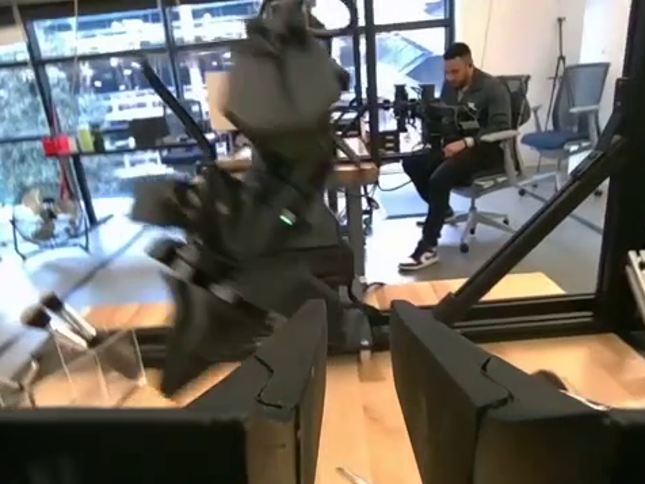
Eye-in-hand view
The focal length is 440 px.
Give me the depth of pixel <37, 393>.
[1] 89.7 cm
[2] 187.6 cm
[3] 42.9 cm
[3]
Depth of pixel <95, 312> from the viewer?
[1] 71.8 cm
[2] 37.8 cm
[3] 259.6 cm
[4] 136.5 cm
[1]
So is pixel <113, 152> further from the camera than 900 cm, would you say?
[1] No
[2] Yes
[1]
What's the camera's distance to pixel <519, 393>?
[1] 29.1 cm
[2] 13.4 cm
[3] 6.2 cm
[3]
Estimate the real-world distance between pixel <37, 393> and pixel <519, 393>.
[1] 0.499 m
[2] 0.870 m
[1]
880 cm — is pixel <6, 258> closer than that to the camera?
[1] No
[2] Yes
[2]
